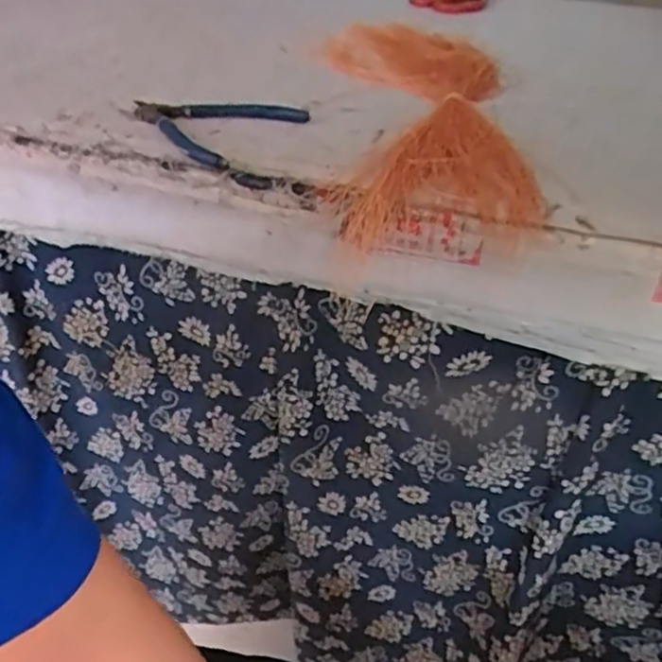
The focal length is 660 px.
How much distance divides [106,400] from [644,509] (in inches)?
20.33

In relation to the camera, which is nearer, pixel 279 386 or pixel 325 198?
pixel 325 198

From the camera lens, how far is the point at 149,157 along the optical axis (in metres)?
0.507

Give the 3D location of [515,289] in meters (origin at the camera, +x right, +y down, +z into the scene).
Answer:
(0.130, -0.029, 0.462)

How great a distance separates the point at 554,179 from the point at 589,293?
10.2cm

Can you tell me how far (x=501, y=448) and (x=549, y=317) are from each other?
134 mm

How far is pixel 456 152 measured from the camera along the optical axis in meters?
0.503

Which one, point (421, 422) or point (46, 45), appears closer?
point (421, 422)

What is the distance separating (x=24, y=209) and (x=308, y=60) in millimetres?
341

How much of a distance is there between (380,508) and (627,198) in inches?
14.85

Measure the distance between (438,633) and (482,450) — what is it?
308mm

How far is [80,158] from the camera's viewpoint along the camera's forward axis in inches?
20.38

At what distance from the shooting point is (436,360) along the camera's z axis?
0.521 meters

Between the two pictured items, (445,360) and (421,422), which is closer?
(445,360)

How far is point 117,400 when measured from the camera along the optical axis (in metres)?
0.674

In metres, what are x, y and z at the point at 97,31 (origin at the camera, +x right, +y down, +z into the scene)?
(-0.302, -0.387, 0.851)

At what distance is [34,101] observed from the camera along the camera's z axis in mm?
911

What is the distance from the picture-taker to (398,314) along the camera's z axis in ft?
1.698

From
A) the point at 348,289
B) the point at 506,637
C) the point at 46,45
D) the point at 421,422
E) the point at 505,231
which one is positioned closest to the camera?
the point at 505,231

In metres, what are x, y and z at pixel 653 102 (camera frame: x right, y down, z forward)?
(0.335, -0.237, 0.684)

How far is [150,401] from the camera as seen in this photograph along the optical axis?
0.664m

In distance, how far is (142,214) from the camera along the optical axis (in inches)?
20.73

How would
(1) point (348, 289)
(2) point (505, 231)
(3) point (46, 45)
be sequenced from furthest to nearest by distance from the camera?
(3) point (46, 45) → (1) point (348, 289) → (2) point (505, 231)
